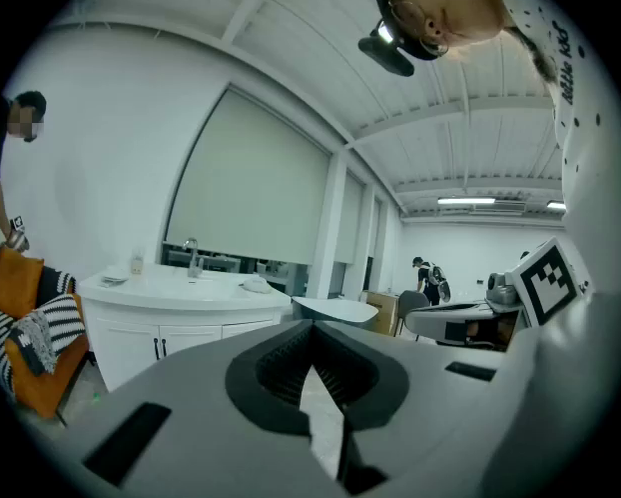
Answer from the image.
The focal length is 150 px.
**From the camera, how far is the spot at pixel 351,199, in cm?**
257.4 cm

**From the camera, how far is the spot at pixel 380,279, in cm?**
319.8 cm

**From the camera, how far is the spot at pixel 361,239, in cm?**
270.2 cm

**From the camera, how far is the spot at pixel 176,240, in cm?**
95.2 cm

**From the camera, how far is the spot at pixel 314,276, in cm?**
193.4 cm

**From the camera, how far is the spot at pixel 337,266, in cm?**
263.5 cm

